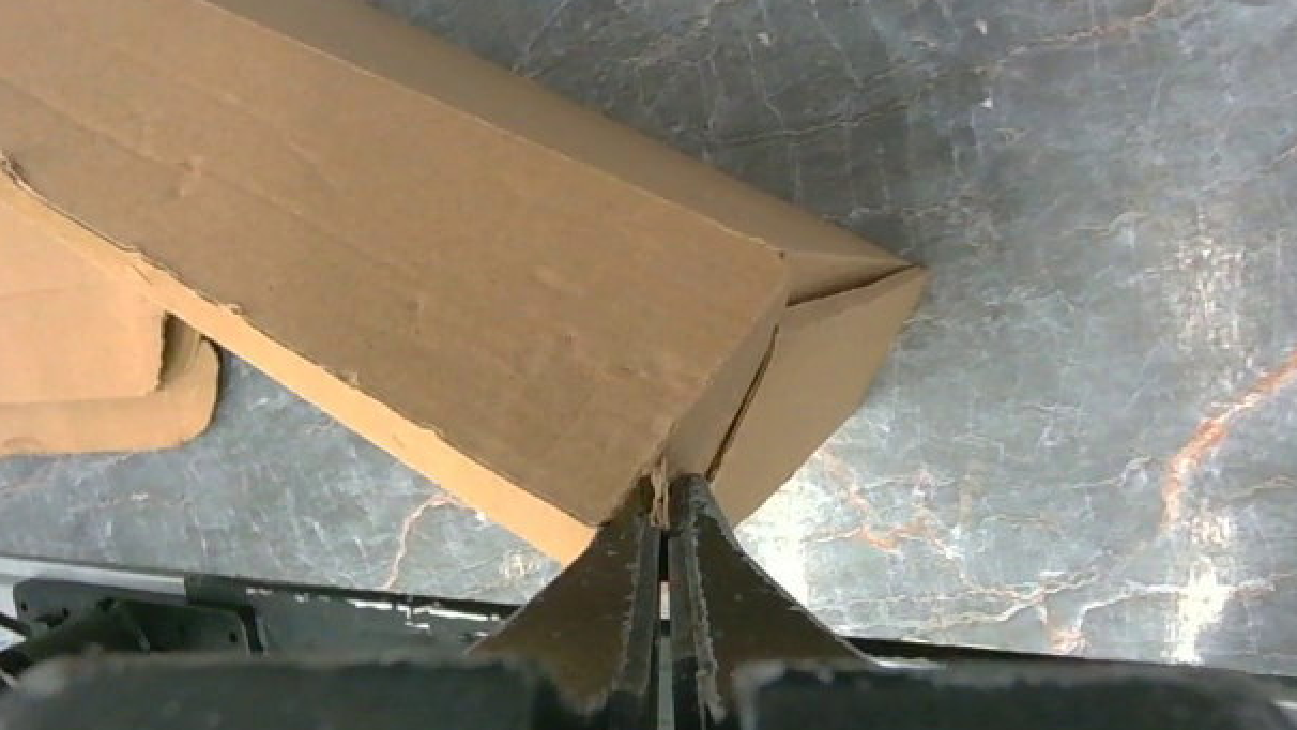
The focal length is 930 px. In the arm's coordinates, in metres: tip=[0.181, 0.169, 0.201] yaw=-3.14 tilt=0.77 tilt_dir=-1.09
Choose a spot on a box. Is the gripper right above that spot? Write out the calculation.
Box: at (551, 309)
Going straight down, the gripper lands at: (898, 321)
Gap right in the image ~ -0.012 m
Gap up in the image ~ 0.030 m
Image right, in the arm's axes = (cos(yaw), sin(yaw)) = (cos(-3.14), sin(-3.14)) = (-1.000, -0.002)
Image up, in the arm's axes = (-sin(yaw), cos(yaw)) = (0.002, -1.000)
Move = gap right * image right + gap up * image up = -0.012 * (-1.000, -0.002) + 0.030 * (0.002, -1.000) = (0.012, -0.030) m
Target = tip + move = (0.181, 0.169) + (0.012, -0.030) = (0.193, 0.139) m
Length of the move = sqrt(0.012**2 + (-0.030)**2) = 0.032 m
Lined up (within 0.02 m)? 0.032 >= 0.02, so no
